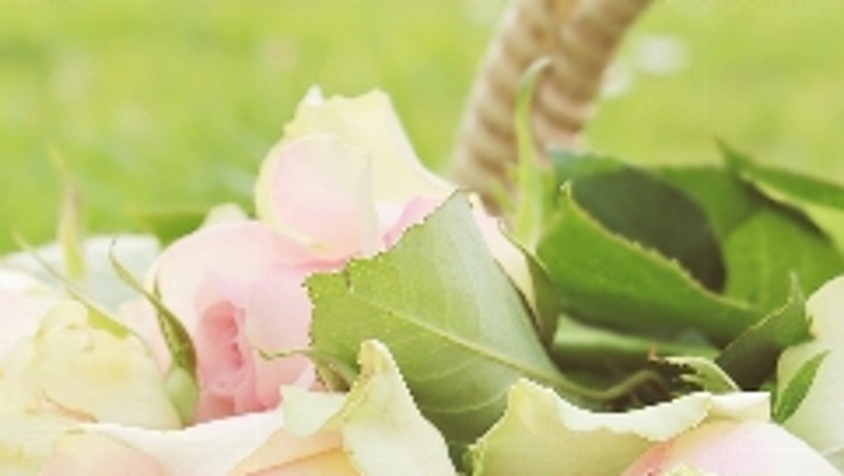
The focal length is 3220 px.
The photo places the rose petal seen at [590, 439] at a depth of 55.5 cm.
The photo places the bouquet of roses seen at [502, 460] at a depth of 56.0 cm.
